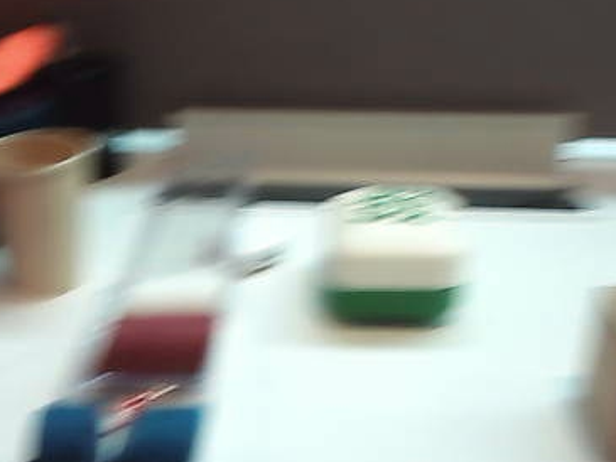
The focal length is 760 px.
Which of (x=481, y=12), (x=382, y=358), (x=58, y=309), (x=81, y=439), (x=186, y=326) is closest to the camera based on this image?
(x=81, y=439)

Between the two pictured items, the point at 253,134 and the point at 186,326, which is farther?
the point at 253,134

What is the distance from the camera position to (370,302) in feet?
1.494

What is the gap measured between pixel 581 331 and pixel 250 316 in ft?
0.659

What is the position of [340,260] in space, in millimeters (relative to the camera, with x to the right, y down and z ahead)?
(19, 17, 448)

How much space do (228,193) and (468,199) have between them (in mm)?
205

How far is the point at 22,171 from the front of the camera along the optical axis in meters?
0.457

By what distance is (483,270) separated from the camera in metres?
0.537

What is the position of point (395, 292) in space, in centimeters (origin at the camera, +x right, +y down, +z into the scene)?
(5.1, 3.6, 45.1)

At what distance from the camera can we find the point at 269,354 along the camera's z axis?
17.35 inches

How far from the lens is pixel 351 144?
0.706 metres

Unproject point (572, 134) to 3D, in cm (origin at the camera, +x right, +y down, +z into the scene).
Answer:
(24.9, -9.1, 73.1)

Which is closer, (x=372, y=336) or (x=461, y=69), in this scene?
(x=372, y=336)

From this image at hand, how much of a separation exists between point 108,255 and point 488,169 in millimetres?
354

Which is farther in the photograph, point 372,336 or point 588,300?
point 588,300

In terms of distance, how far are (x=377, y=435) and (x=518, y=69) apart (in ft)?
1.451

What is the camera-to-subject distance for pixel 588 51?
0.698 metres

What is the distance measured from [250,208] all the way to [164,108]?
0.164 metres

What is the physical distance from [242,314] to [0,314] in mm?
153

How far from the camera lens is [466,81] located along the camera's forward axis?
714 mm

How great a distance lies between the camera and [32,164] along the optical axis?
19.85 inches

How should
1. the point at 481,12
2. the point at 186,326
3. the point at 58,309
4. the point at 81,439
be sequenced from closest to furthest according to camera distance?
the point at 81,439 < the point at 186,326 < the point at 58,309 < the point at 481,12

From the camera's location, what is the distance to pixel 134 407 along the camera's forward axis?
375 millimetres
